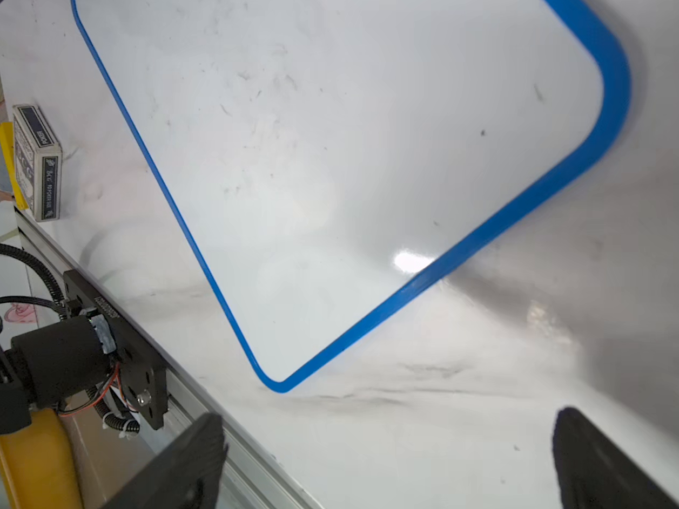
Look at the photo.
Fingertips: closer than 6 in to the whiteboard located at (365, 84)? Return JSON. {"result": true}
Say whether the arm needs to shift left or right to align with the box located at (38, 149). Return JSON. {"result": "left"}
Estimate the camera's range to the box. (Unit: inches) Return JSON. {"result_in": 13.1}
